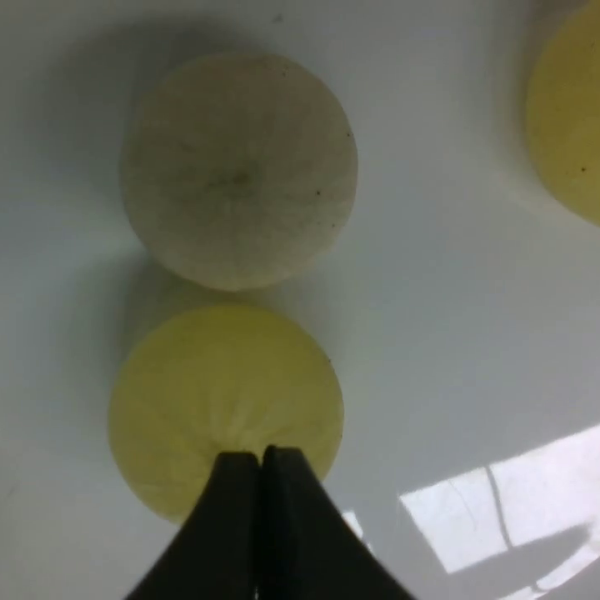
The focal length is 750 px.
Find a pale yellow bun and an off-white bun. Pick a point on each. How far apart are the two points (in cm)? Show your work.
Pale yellow bun: pixel (223, 401), depth ≈ 15.7 cm
Off-white bun: pixel (240, 171), depth ≈ 15.2 cm
Gap across the image ≈ 4.7 cm
Depth gap = 15.7 - 15.2 = 0.5 cm
Distance = sqrt(gap across the image^2 + depth gap^2) = sqrt(4.7^2 + 0.5^2) = 4.7 cm
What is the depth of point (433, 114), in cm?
18.5
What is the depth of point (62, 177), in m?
0.185
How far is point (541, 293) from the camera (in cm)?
19.4
